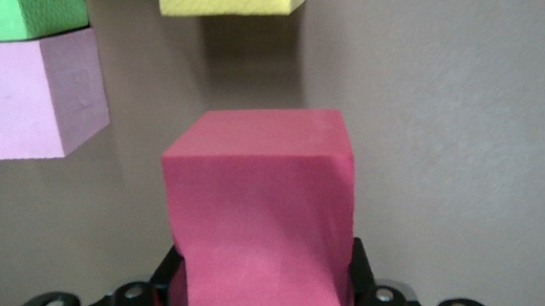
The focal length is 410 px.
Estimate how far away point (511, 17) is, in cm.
21.8
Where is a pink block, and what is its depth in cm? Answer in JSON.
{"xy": [261, 179], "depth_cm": 12.5}
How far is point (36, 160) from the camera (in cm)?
29.1
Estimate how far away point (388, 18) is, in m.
0.227
